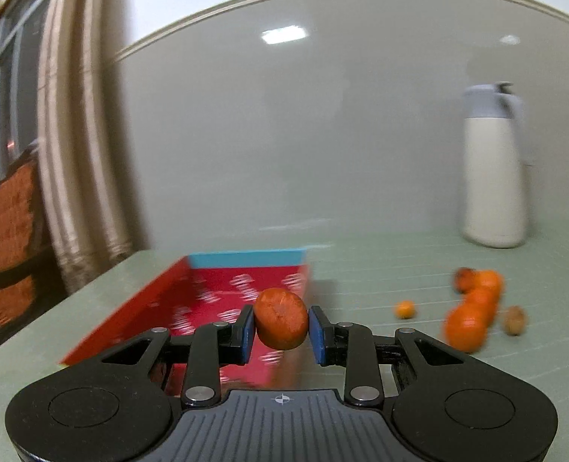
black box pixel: no black box visible
the orange fruit located at (x=281, y=318) z distance from camera: 0.125 m
camera-to-white jug distance: 0.331 m
